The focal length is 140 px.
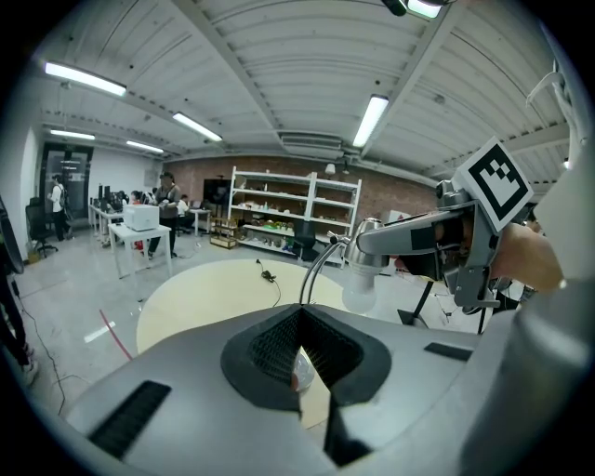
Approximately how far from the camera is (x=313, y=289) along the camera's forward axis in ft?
2.516

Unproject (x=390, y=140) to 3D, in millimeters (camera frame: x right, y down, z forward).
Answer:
(1802, -1909, 2181)

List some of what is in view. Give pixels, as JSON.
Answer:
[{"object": "white bulb", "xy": [361, 296]}]

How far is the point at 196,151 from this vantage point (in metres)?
3.621

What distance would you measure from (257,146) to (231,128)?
90.0cm

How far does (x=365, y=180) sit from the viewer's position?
3.198m

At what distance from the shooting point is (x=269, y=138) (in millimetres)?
3032

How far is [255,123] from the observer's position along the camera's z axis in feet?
7.801

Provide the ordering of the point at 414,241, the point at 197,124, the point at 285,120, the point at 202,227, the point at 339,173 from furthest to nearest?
the point at 202,227 > the point at 339,173 > the point at 285,120 > the point at 197,124 > the point at 414,241

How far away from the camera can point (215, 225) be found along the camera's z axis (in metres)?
3.506

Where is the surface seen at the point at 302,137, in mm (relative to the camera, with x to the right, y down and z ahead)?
(73, -2013, 2486)

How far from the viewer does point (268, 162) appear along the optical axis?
3.480 meters

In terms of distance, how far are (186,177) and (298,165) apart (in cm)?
395.7

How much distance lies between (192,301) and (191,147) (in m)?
5.285

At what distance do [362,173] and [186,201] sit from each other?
5.399 m

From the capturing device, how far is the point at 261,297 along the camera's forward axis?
0.612m

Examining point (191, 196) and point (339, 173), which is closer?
point (339, 173)

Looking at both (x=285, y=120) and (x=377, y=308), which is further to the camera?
(x=285, y=120)
